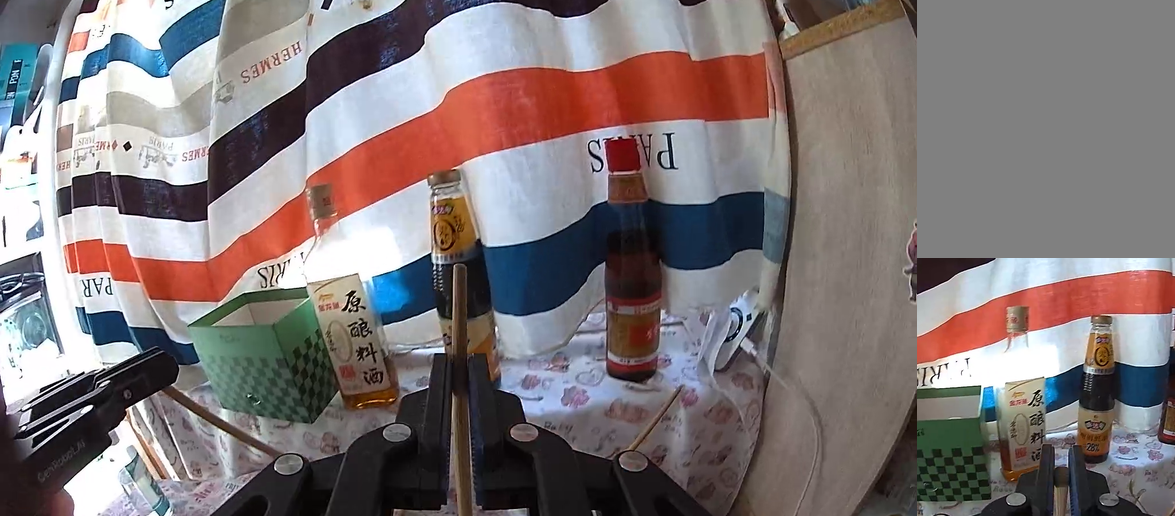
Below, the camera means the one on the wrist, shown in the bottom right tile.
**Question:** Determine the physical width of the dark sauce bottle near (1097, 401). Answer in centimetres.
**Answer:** approximately 5.1 cm

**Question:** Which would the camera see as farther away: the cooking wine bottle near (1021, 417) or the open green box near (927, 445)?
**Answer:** the cooking wine bottle

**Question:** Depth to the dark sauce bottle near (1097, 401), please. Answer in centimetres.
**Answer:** approximately 38.3 cm

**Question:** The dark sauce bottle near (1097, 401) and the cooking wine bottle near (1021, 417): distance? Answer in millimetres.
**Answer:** approximately 124 mm

